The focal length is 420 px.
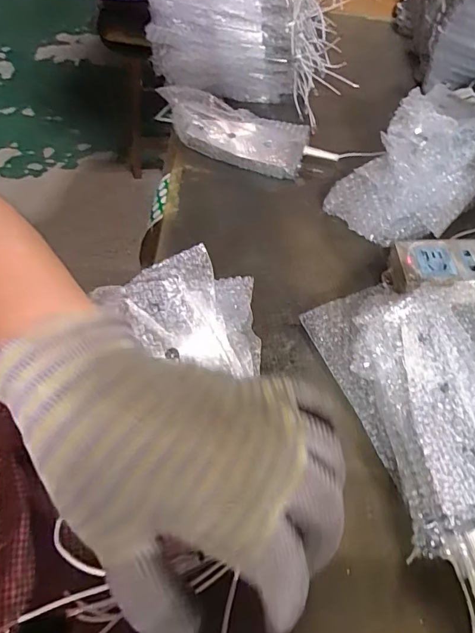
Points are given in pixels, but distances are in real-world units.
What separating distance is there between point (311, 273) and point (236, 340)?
0.461ft

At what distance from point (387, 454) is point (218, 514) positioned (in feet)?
0.555

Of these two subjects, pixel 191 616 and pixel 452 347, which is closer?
pixel 191 616

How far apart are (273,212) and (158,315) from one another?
20.5cm

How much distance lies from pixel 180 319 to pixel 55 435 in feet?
0.347

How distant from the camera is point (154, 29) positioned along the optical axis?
0.449 metres

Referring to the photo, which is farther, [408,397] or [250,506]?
[408,397]

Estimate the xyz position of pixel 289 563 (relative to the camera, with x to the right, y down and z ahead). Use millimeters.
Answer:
(22, 95, 168)

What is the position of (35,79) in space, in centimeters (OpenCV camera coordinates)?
(-80.6, -98.3, 183.8)

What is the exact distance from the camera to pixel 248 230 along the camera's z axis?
410 millimetres

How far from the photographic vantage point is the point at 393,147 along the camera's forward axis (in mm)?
342

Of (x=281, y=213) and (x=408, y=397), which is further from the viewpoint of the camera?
(x=281, y=213)

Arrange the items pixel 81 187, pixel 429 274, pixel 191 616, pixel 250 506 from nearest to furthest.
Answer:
pixel 250 506 < pixel 191 616 < pixel 429 274 < pixel 81 187

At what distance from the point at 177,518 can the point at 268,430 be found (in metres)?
0.047

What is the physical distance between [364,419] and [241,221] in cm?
22.5

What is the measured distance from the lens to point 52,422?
0.596 ft

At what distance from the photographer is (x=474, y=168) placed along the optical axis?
1.235 ft

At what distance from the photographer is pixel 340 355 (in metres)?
0.323

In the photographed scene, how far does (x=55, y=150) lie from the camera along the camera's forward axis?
5.340ft

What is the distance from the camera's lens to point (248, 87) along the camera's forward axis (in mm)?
510

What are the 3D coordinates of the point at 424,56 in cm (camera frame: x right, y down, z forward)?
(26.3, -36.5, 52.9)

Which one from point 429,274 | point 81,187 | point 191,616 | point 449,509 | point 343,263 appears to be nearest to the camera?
point 191,616

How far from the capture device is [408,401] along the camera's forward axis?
9.94 inches
